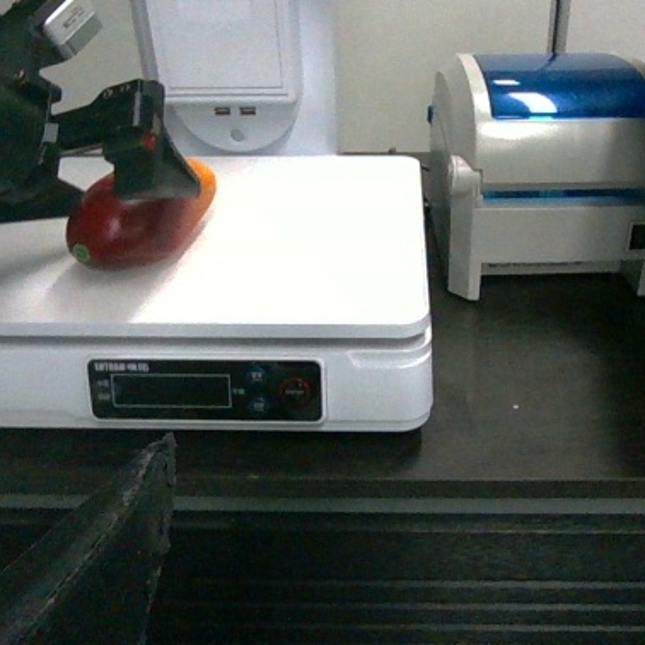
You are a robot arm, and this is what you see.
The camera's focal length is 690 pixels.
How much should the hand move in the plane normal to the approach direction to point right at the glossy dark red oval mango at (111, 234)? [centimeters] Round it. The gripper should go 17 cm to the left and 9 cm down.
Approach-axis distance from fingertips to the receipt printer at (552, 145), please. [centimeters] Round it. Around 42 cm to go.
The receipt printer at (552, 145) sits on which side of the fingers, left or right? Right.
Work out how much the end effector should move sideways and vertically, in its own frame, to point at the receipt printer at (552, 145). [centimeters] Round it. The sideways and vertical offset from the gripper's axis to the receipt printer at (552, 145) is 10 cm to the right and 8 cm down.
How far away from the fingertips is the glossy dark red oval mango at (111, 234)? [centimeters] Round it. 34 cm.
